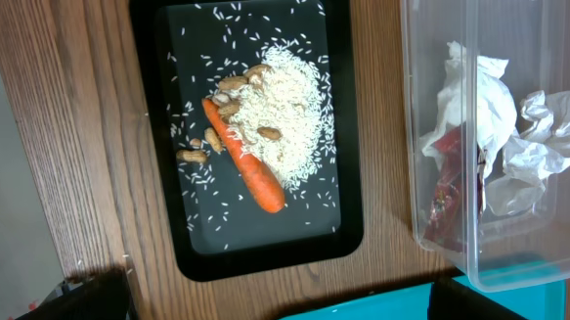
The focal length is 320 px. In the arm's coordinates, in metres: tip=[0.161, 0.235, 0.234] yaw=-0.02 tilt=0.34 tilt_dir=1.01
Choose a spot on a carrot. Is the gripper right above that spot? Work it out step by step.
Carrot: pixel (264, 187)
Where the gripper would land: (236, 172)
Error right in the image ≈ 0.026 m
Error up in the image ≈ -0.011 m
Image right, in the arm's axes = (cos(yaw), sin(yaw)) = (cos(-0.02), sin(-0.02)) = (1.000, -0.020)
Image up, in the arm's axes = (-sin(yaw), cos(yaw)) = (0.020, 1.000)
Move = error right * image right + error up * image up = 0.026 * (1.000, -0.020) + (-0.011) * (0.020, 1.000) = (0.026, -0.012) m
Target = tip + move = (0.161, 0.235) + (0.026, -0.012) = (0.187, 0.223) m
Distance to move = sqrt(0.026^2 + (-0.012)^2) = 0.029 m
Lined up (within 0.02 m)? 0.029 >= 0.02, so no
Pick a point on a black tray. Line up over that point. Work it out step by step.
Black tray: pixel (312, 233)
Where the gripper would land: (236, 172)
Error right in the image ≈ 0.083 m
Error up in the image ≈ -0.070 m
Image right, in the arm's axes = (cos(yaw), sin(yaw)) = (cos(-0.02), sin(-0.02)) = (1.000, -0.020)
Image up, in the arm's axes = (-sin(yaw), cos(yaw)) = (0.020, 1.000)
Move = error right * image right + error up * image up = 0.083 * (1.000, -0.020) + (-0.070) * (0.020, 1.000) = (0.082, -0.072) m
Target = tip + move = (0.161, 0.235) + (0.082, -0.072) = (0.243, 0.163) m
Distance to move = sqrt(0.082^2 + (-0.072)^2) = 0.109 m
Already lined up (within 0.02 m)? 0.109 >= 0.02, so no
